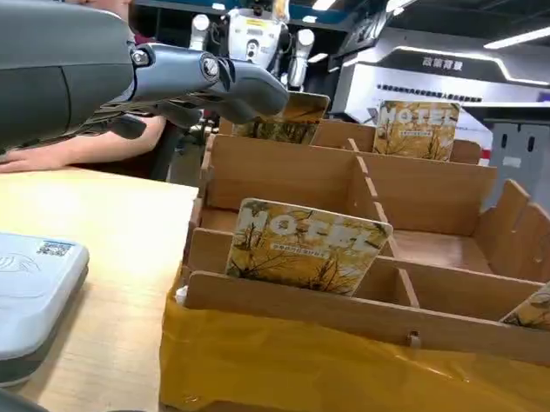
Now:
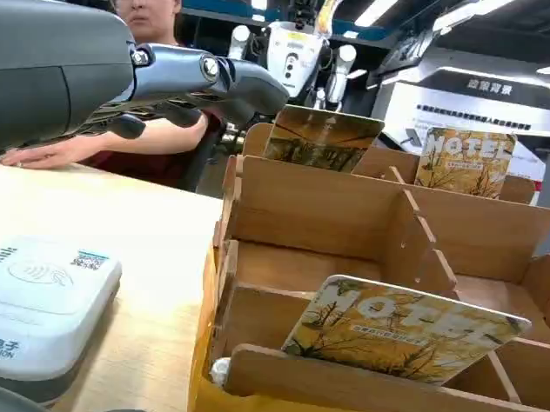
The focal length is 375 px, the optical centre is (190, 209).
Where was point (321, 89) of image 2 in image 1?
[284, 75]
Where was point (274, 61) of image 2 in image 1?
[235, 48]
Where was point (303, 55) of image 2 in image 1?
[263, 41]
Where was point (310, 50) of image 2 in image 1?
[269, 36]
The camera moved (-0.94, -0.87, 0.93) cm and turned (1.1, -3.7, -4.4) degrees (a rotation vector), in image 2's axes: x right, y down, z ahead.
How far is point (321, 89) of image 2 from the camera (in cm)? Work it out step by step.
Same point in image 1: (284, 75)
Lens distortion: small
With the camera's turn undone = (284, 75) rotated by (-1.1, 3.7, 4.4) degrees = (319, 89)
Disparity in x = 319 − 321 = -2 px, too small to triangulate
Estimated depth ≈ 182.6 cm
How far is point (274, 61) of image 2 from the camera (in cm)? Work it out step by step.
Same point in image 1: (235, 48)
Lens distortion: small
With the camera's turn undone = (235, 48) rotated by (-1.1, 3.7, 4.4) degrees = (271, 60)
Disparity in x = 271 − 274 = -3 px, too small to triangulate
Estimated depth ≈ 173.5 cm
